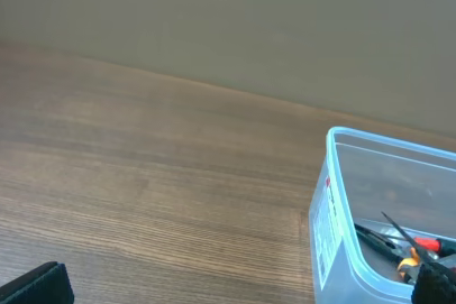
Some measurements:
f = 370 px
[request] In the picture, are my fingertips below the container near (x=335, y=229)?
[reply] Yes.
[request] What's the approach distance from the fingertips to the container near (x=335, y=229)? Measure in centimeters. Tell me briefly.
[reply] 13.7 cm forward.
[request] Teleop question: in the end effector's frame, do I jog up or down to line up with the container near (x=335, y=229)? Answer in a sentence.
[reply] Move the gripper down.
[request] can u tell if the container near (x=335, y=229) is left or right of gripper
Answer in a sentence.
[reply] For the container near (x=335, y=229), it's right.
